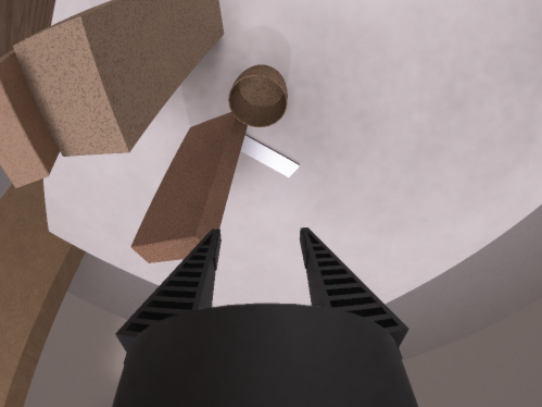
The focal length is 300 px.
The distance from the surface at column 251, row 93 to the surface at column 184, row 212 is 146 millimeters.
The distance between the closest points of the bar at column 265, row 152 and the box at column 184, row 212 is 8 millimeters.
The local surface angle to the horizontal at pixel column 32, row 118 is 68°.
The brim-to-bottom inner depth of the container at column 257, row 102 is 34 millimeters.
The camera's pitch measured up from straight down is 47°.
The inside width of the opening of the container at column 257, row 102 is 52 millimeters.
